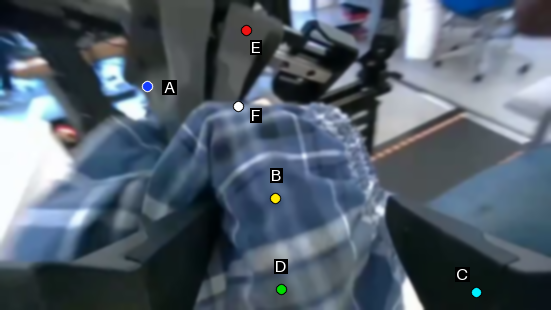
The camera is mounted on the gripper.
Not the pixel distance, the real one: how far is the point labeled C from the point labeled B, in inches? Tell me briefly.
Approximately 2.2 inches.

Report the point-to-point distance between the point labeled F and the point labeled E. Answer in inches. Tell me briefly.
About 1.8 inches, straight-line.

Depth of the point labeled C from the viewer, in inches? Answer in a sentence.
That's 2.5 inches.

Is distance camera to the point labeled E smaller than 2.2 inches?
nope

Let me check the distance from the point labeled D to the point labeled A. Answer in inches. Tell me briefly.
Roughly 4.3 inches in a straight line.

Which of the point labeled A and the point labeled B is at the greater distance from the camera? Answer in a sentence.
The point labeled A is deeper.

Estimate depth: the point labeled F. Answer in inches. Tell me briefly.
Estimated at 3.8 inches.

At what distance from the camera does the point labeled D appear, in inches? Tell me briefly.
3.3 inches from the camera.

